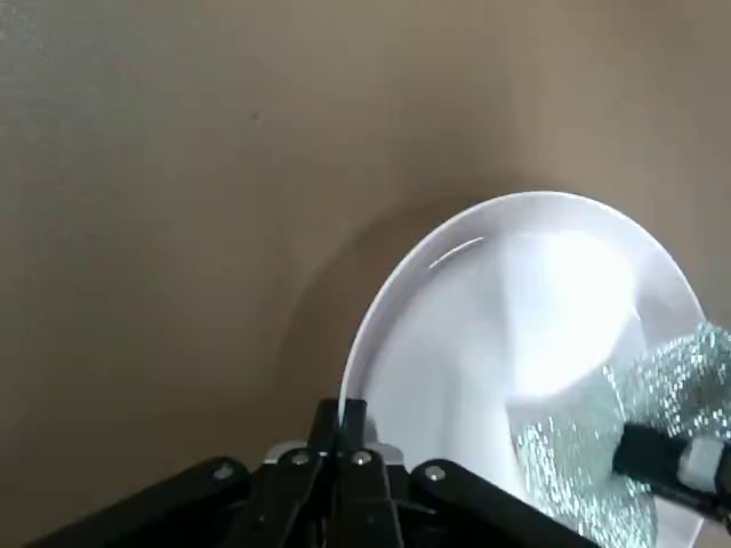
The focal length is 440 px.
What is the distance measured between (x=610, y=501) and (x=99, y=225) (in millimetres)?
225

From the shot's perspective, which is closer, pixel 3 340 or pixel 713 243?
pixel 3 340

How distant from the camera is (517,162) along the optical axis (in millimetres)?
200

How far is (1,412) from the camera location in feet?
0.447

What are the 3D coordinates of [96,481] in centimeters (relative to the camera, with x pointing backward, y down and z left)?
(-14.3, 6.6, 8.8)

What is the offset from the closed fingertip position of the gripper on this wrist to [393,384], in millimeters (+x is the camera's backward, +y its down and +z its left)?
(-6, -13, -18)

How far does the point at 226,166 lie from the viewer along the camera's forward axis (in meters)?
0.161

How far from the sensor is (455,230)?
6.58 inches

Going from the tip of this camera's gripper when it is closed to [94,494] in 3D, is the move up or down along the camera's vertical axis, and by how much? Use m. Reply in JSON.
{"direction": "down", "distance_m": 0.019}

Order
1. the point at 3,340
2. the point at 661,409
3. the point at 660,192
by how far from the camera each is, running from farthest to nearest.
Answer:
the point at 660,192, the point at 661,409, the point at 3,340

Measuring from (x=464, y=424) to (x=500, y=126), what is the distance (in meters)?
0.130

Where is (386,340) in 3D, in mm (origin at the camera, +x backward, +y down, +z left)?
(-163, 22, -7)

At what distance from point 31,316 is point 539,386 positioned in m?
0.187

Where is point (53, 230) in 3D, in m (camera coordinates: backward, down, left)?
(-0.143, -0.016, 0.102)

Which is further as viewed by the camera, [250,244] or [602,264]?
[602,264]

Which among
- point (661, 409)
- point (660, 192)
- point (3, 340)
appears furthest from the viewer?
point (660, 192)

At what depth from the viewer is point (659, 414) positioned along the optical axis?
18.1 cm

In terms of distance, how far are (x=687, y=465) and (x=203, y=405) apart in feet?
0.577

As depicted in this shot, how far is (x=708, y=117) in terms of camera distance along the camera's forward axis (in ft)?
0.787

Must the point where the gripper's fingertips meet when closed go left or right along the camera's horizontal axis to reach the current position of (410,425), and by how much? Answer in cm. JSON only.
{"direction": "right", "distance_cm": 2.4}

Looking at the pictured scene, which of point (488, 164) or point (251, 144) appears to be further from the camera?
point (488, 164)

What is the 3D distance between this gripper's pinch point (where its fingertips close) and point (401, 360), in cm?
3.1

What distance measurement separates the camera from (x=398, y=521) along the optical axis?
0.079 meters

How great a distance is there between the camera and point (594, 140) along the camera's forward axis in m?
0.214

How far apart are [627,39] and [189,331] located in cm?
25.1

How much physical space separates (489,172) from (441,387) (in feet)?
0.313

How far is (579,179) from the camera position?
210 millimetres
